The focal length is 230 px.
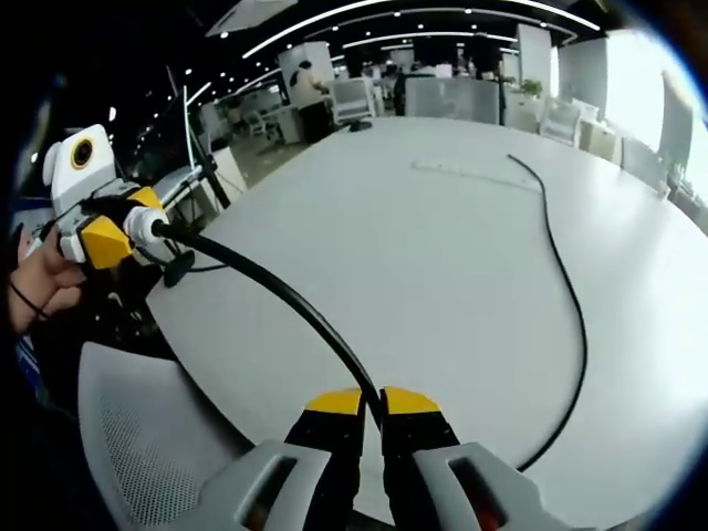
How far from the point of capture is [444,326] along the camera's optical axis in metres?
0.23

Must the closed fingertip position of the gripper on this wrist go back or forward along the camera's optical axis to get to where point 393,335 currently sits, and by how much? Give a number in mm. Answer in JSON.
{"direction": "forward", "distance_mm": 112}

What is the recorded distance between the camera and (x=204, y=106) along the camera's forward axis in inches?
117.27

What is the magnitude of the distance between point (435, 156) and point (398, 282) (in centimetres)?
41.9

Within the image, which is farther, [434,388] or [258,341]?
[258,341]

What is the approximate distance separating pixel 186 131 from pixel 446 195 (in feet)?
2.02

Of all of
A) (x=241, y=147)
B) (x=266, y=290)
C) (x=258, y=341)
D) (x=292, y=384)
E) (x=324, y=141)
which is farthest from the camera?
(x=241, y=147)

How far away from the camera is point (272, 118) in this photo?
329.2cm

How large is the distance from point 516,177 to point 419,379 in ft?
1.57

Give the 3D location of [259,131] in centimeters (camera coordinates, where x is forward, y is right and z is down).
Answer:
(342.2, -193.3, -266.0)

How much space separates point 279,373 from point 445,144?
68.9 cm

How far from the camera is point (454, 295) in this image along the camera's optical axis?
0.25 metres

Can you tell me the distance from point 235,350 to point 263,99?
5.66 m

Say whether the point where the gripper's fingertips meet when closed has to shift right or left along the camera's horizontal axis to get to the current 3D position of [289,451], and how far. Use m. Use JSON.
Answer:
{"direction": "left", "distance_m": 0.025}

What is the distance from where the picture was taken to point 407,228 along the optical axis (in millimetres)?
347

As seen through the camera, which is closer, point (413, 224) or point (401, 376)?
point (401, 376)

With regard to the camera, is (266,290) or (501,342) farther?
(266,290)

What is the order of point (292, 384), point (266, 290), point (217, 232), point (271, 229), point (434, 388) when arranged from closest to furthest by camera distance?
point (434, 388)
point (292, 384)
point (266, 290)
point (271, 229)
point (217, 232)

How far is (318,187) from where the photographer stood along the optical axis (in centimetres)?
50.2

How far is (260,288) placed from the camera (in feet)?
1.05

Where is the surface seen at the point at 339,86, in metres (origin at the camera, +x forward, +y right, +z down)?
(2.087, -0.293, -2.210)

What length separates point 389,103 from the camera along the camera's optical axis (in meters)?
3.94

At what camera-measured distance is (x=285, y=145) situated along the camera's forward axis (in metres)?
3.47

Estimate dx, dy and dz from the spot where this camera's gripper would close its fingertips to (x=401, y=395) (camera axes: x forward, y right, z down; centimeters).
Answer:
(-3.0, 1.3, -0.7)

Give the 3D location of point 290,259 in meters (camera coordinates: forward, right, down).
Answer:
(0.350, -0.114, -0.024)

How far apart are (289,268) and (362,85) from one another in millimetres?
2779

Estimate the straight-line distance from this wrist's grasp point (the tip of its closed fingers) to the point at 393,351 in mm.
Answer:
105
